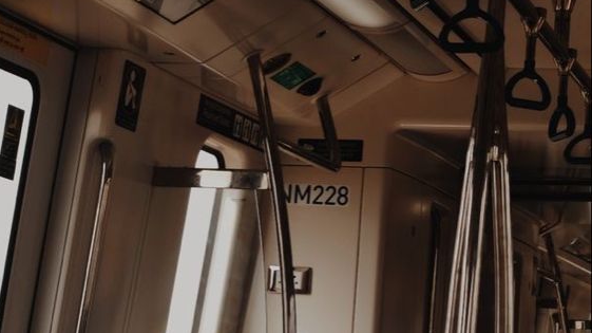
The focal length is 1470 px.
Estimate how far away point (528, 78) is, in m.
4.832
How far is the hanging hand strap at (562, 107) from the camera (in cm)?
537.5
